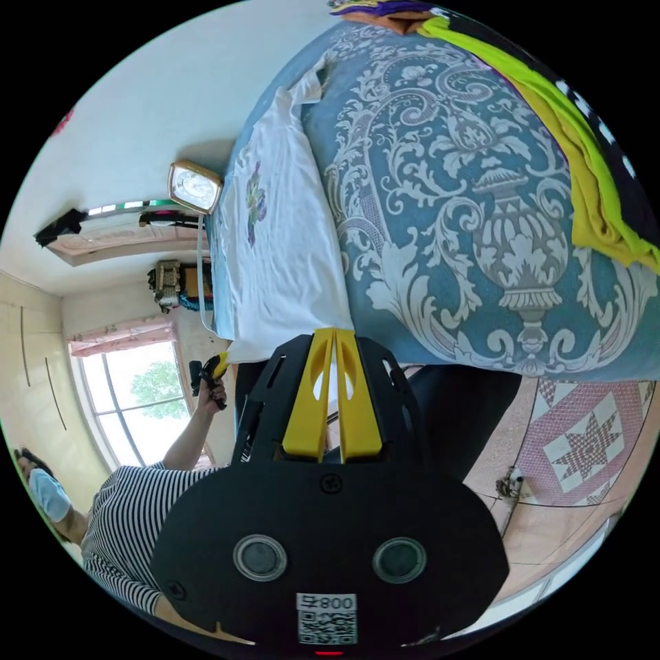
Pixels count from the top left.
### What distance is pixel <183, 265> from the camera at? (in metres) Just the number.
2.272

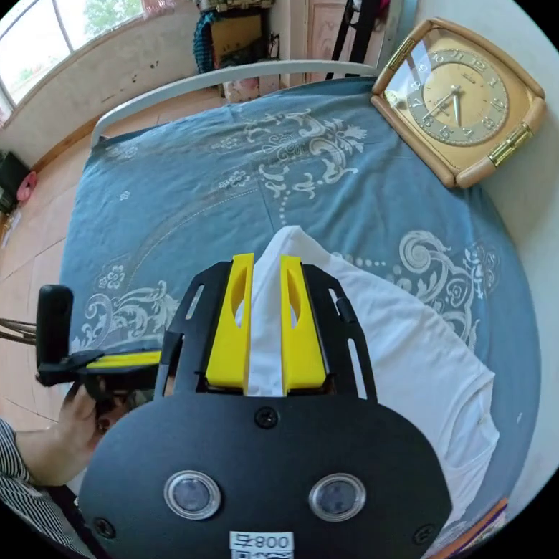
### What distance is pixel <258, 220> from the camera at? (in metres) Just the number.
0.347

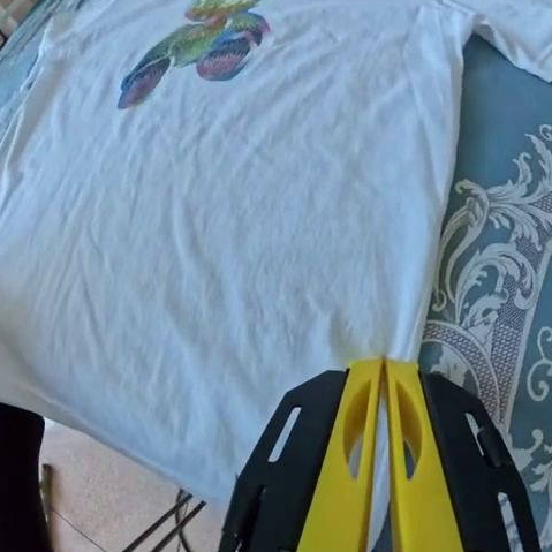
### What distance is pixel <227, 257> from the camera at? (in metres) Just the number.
0.245

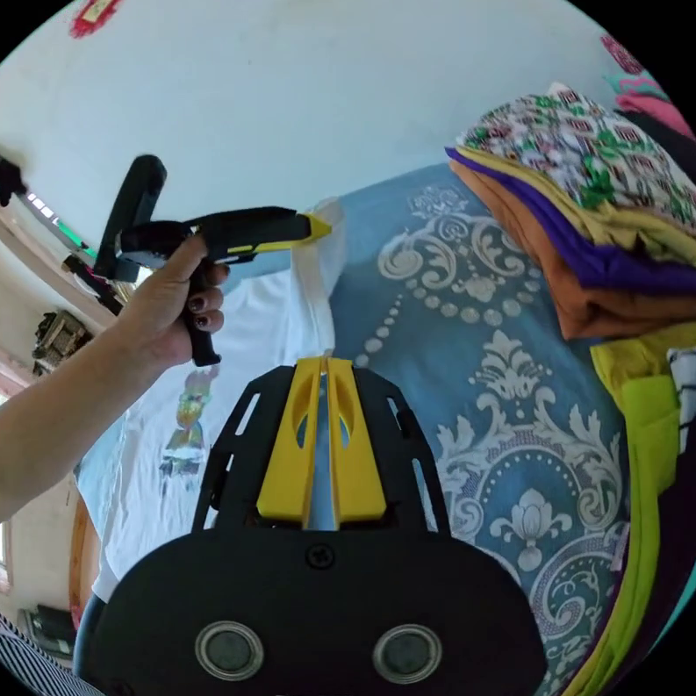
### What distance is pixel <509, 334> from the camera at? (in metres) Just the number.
0.234

